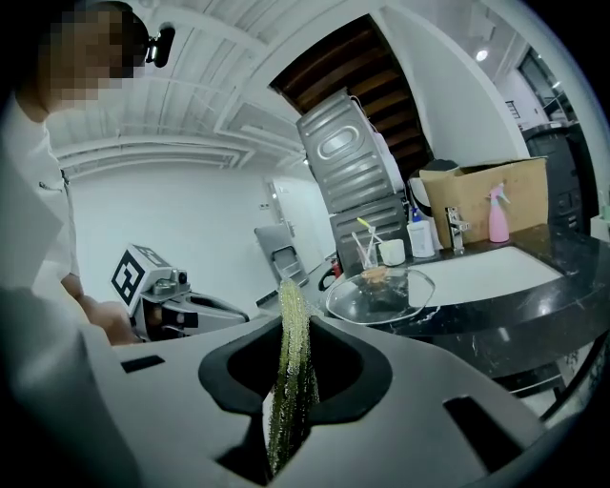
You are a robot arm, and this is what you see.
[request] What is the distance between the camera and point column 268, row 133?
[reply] 1764mm
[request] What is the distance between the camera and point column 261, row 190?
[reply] 2485mm
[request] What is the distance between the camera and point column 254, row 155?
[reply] 2308mm
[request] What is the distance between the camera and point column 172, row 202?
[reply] 1363mm
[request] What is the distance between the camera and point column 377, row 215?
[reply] 848mm
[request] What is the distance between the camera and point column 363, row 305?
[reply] 343mm
